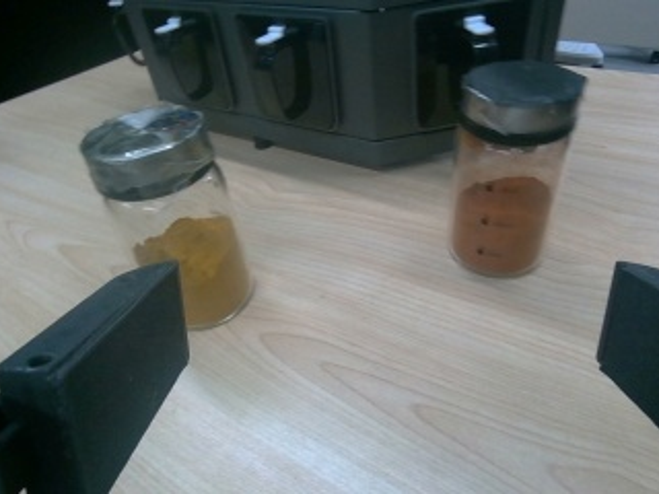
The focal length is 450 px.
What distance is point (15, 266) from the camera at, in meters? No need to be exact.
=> 0.32
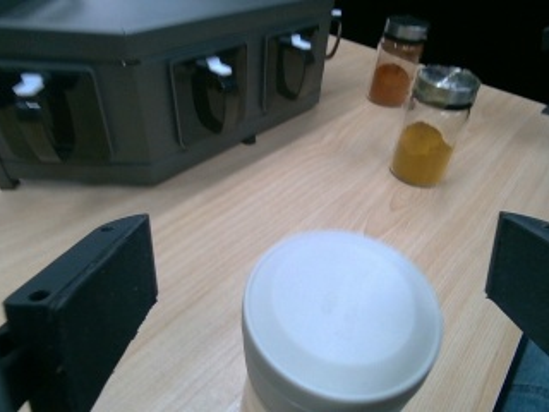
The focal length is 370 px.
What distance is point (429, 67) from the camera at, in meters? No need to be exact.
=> 0.36
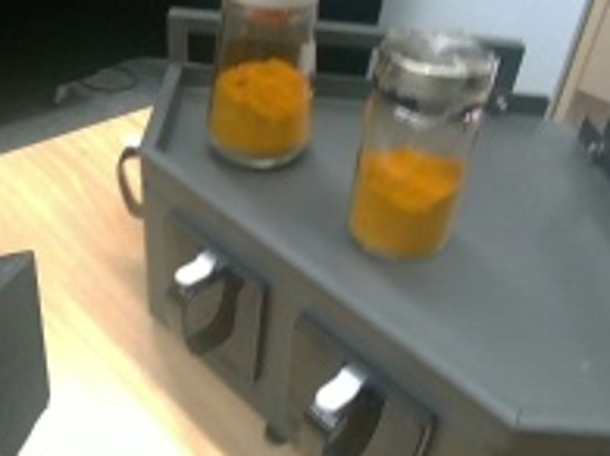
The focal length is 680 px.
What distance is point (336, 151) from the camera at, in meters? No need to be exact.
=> 0.44
